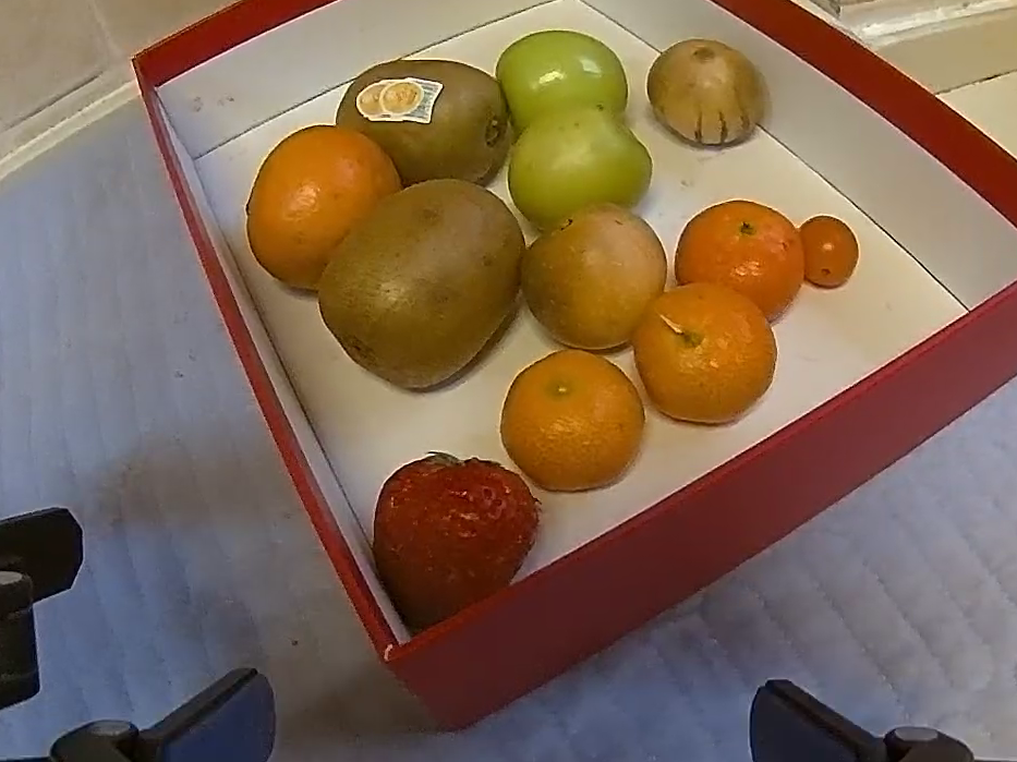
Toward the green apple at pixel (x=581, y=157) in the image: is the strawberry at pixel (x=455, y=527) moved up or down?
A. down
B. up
B
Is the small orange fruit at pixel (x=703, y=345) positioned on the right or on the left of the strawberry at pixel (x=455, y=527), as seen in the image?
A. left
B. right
B
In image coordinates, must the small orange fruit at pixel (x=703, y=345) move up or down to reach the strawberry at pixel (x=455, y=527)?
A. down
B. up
A
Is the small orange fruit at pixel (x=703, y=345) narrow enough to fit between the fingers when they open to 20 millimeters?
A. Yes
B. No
B
